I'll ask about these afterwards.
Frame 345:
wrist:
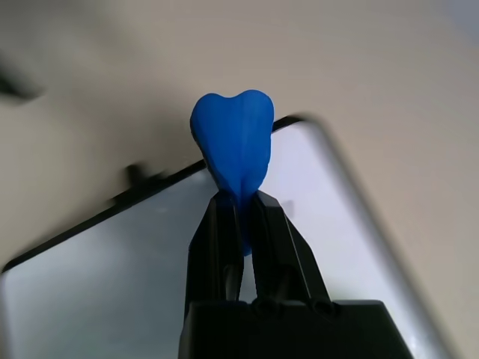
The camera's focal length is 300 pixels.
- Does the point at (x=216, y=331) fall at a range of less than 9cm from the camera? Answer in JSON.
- {"estimate": true}
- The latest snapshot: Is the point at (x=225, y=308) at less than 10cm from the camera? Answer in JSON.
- {"estimate": true}
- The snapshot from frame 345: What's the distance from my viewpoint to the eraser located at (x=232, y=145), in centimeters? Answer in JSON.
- {"estimate_cm": 13.4}
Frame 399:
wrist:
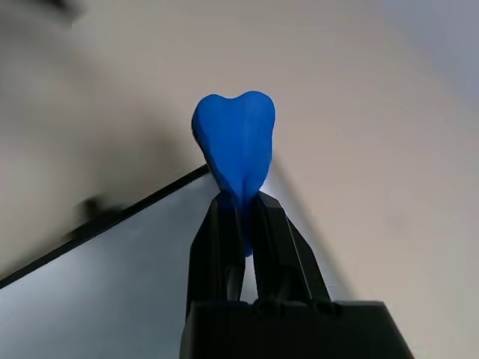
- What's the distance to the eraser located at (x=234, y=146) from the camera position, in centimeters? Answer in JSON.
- {"estimate_cm": 13.4}
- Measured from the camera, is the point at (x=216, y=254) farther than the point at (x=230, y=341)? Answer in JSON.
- {"estimate": true}
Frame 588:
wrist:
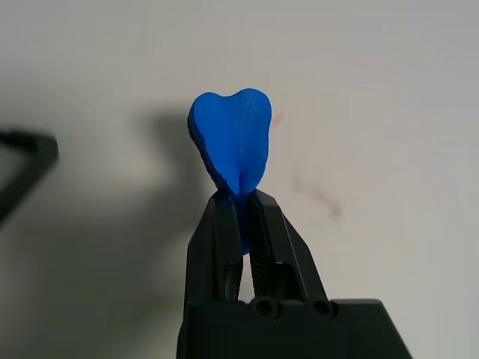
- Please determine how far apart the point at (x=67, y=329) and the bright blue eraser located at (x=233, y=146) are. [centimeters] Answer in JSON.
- {"estimate_cm": 13.6}
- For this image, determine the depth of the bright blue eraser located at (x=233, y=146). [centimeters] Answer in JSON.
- {"estimate_cm": 12.6}
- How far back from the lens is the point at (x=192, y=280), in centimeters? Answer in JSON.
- {"estimate_cm": 7.9}
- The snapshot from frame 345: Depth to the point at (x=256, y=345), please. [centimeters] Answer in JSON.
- {"estimate_cm": 6.1}
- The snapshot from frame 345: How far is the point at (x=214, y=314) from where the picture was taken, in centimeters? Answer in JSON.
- {"estimate_cm": 6.6}
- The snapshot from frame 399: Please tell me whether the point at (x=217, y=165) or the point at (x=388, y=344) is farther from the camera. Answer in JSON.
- {"estimate": "point at (x=217, y=165)"}
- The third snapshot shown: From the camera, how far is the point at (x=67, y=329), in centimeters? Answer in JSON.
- {"estimate_cm": 15.9}
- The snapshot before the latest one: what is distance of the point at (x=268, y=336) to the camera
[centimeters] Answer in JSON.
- {"estimate_cm": 6.4}
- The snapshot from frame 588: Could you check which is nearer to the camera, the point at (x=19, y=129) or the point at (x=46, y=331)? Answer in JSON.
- {"estimate": "point at (x=46, y=331)"}
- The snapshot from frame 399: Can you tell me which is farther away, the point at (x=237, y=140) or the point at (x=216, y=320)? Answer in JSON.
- {"estimate": "point at (x=237, y=140)"}
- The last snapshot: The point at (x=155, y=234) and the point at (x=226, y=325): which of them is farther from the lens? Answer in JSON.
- {"estimate": "point at (x=155, y=234)"}
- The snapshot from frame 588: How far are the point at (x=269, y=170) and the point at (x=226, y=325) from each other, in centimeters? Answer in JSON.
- {"estimate_cm": 14.2}
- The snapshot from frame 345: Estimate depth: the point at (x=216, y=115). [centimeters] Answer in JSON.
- {"estimate_cm": 13.4}
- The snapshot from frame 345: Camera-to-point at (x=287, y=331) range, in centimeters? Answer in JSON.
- {"estimate_cm": 6.4}
